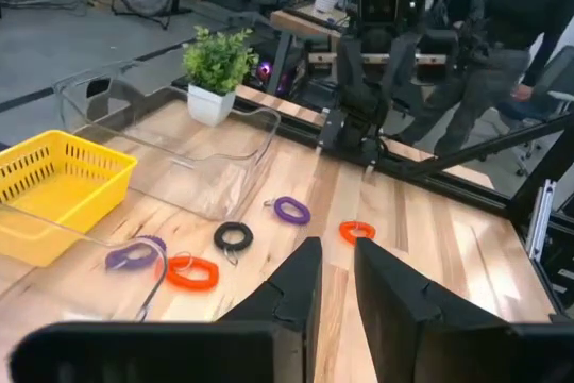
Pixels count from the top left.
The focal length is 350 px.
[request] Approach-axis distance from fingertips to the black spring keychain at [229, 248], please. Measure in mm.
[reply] 280 millimetres
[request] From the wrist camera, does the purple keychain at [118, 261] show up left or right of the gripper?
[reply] left
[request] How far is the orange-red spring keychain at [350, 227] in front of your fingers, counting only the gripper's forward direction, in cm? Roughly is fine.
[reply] 39 centimetres
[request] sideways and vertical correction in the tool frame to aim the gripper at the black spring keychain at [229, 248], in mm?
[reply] left by 109 millimetres, then down by 151 millimetres
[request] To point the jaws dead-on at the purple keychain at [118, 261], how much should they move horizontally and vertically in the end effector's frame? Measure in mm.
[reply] left by 216 millimetres, then down by 138 millimetres
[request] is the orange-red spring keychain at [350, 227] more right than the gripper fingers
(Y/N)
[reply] Y
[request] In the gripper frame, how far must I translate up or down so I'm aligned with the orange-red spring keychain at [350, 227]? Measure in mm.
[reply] down by 174 millimetres
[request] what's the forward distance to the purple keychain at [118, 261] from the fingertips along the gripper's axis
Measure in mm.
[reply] 226 millimetres
